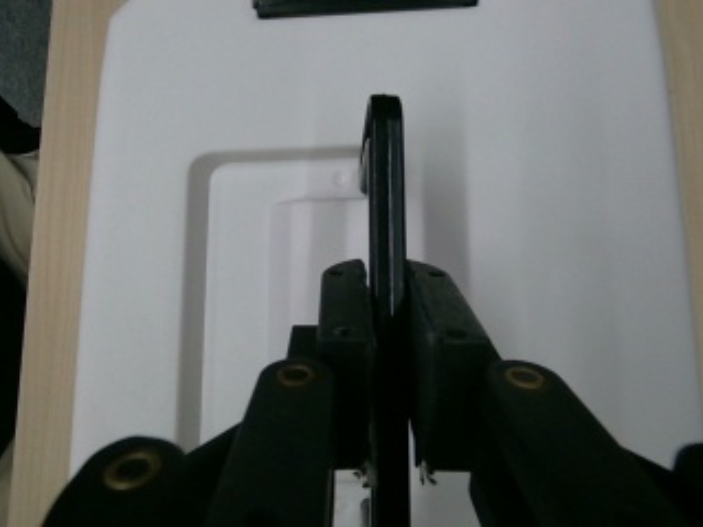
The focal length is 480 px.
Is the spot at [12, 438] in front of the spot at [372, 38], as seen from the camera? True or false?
false
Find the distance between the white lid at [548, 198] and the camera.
The white lid at [548, 198] sits about 0.123 meters away.
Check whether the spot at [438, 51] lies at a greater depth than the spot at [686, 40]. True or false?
false
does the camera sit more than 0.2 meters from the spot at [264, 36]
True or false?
false
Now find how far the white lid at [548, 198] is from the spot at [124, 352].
It's about 0.117 meters.
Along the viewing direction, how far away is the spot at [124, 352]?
That's 0.124 meters.
